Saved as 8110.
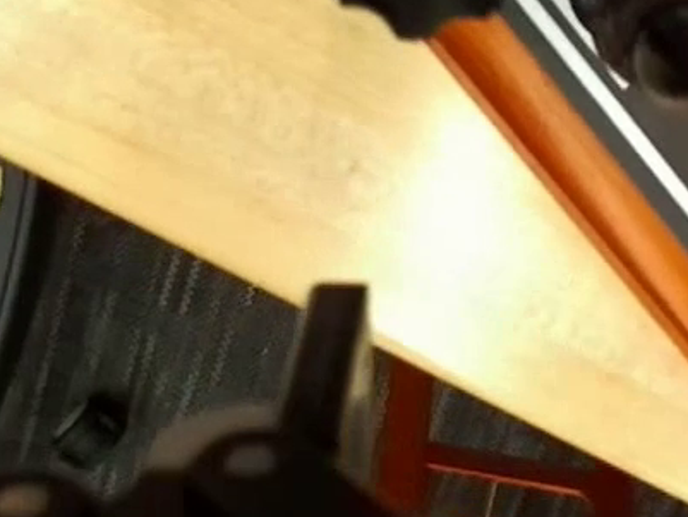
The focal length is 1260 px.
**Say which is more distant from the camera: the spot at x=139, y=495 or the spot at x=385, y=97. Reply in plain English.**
The spot at x=385, y=97 is the more distant one.

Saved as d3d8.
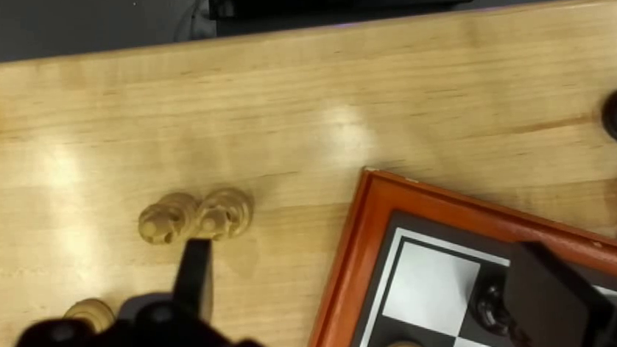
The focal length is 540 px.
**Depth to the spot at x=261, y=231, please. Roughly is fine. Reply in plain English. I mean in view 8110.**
Around 0.32 metres.

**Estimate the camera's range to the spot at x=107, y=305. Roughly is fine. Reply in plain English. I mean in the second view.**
It's roughly 0.30 metres from the lens.

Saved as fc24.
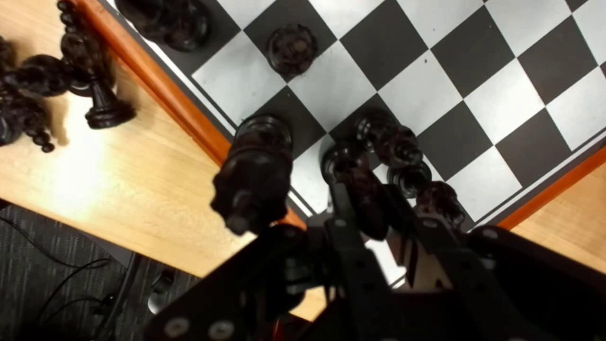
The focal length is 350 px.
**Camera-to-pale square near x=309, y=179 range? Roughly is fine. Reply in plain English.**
It's about 0.23 metres away.

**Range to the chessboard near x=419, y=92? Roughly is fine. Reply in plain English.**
I'd say 0.22 metres.

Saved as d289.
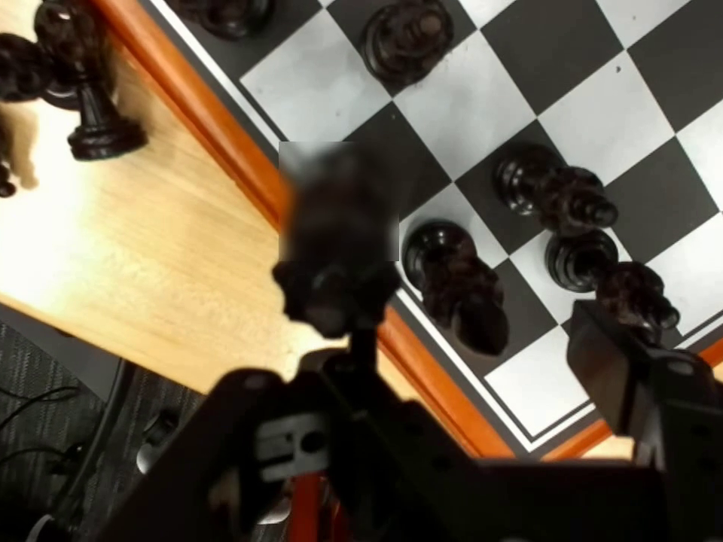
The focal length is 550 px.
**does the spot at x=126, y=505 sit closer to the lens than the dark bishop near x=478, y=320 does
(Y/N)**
Y

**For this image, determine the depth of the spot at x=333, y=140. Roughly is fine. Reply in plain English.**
The spot at x=333, y=140 sits about 0.21 metres away.

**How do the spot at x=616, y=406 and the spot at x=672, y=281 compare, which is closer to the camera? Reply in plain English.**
The spot at x=616, y=406 is the nearer one.

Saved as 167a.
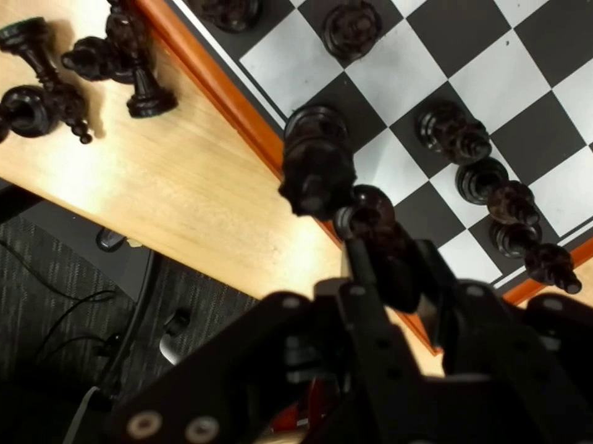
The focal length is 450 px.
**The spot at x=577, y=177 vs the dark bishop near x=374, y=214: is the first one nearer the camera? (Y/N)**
N

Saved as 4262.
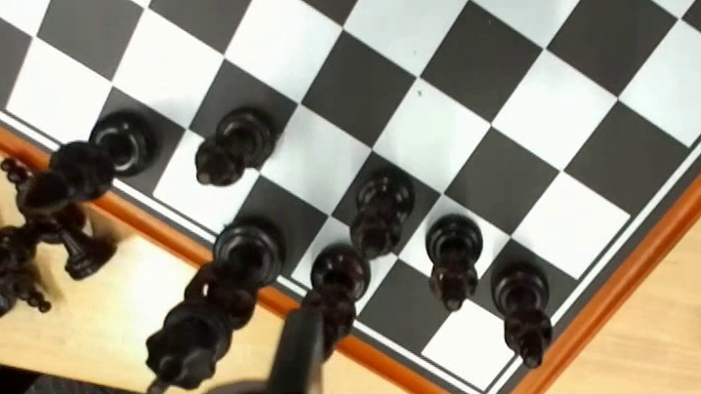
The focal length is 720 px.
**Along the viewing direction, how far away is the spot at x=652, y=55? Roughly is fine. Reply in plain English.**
About 0.31 metres.

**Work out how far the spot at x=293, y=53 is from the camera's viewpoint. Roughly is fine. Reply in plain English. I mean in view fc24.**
Close to 0.15 metres.

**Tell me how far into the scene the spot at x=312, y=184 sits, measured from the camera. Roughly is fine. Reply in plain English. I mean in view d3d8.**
Approximately 0.30 metres.

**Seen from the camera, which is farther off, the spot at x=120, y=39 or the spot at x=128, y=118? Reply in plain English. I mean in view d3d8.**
The spot at x=120, y=39 is farther.

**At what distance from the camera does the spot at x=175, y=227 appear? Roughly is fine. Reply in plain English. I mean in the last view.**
Around 0.37 metres.

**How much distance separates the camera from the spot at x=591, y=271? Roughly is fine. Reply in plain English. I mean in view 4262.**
Close to 0.34 metres.

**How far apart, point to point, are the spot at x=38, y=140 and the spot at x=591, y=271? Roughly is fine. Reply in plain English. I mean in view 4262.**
About 0.28 metres apart.

